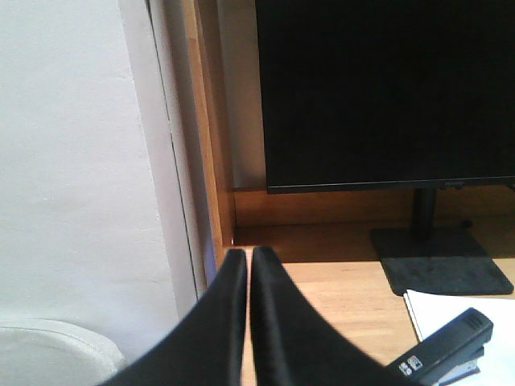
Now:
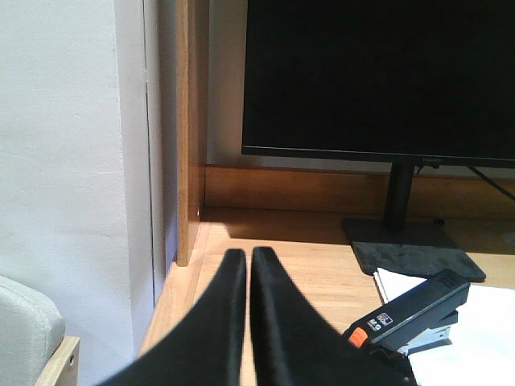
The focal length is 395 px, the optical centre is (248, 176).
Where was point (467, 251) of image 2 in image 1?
[495, 257]
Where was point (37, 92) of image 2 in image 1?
[76, 169]
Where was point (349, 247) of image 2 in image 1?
[379, 263]
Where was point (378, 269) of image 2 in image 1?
[408, 291]
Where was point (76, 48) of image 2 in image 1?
[106, 128]
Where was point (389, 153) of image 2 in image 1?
[410, 181]
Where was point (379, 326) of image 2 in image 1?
[410, 371]
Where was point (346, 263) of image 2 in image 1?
[377, 284]
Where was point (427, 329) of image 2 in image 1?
[455, 366]
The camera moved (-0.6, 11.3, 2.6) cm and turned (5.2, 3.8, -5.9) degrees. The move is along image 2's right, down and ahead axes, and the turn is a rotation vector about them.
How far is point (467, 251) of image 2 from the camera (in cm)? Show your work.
In image 1: (495, 257)
Lens distortion: small
Without the rotation = (495, 257) rotated by (-5.2, -3.8, 5.9) degrees = (454, 315)
Parallax in y = 315 - 251 = 64 px
Pixels from centre = 315 - 176 = 139 px
Depth = (focal length × move down - pixels from centre × move ahead) / parallax = (395 × 11.3 - 139 × 2.6) / 64 = (4463.5 - 361.4) / 64 = 4102.1 / 64 = 64.1 cm
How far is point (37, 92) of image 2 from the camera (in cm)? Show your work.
In image 1: (76, 169)
Lens distortion: small
Without the rotation = (76, 169) rotated by (-5.2, -3.8, 5.9) degrees = (44, 186)
Parallax in y = 186 - 92 = 94 px
Pixels from centre = 186 - 176 = 10 px
Depth = (focal length × move down - pixels from centre × move ahead) / parallax = (395 × 11.3 - 10 × 2.6) / 94 = (4463.5 - 26) / 94 = 4437.5 / 94 = 47.2 cm
